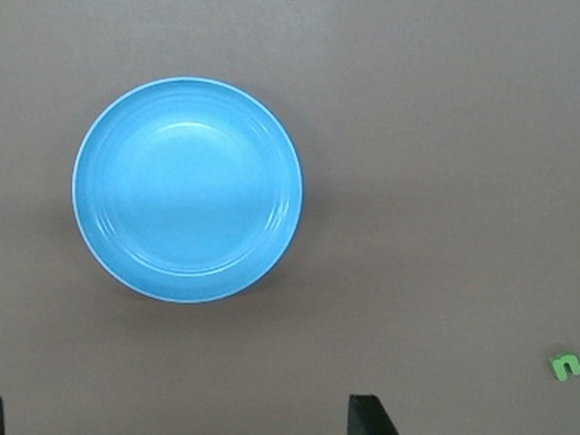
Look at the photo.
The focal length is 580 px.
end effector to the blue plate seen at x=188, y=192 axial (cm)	36
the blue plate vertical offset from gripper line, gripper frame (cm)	3 up
